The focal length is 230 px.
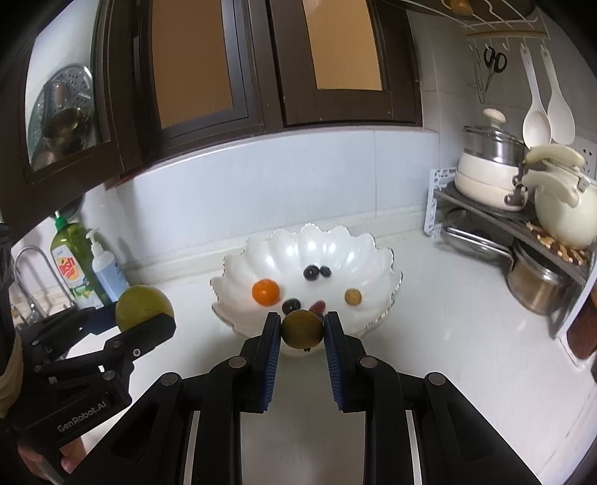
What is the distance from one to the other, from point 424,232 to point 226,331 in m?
0.485

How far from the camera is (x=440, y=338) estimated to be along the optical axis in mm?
266

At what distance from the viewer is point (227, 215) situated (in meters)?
0.437

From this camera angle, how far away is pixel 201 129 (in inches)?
17.75

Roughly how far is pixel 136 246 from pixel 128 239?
0.024 m

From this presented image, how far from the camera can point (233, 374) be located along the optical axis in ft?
0.228

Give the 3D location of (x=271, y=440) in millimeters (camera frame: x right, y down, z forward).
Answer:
(-33, 197, 187)

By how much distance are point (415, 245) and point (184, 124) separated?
615 millimetres

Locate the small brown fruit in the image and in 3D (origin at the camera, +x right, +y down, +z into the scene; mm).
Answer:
(302, 330), at (0, 37, 111)

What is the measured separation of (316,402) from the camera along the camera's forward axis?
22.4cm

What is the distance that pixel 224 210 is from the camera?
431mm

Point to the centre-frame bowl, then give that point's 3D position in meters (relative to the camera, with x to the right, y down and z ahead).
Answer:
[377,254], at (0.122, -0.003, 0.361)

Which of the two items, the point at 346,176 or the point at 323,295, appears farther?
the point at 346,176

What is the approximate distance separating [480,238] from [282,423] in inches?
17.31

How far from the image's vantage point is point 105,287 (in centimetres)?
34.8

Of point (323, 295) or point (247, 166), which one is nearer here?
point (323, 295)

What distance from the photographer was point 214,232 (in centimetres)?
45.1

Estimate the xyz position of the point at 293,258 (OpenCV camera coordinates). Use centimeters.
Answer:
(-1.6, 0.5, 43.6)

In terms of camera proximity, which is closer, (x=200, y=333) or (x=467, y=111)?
(x=200, y=333)
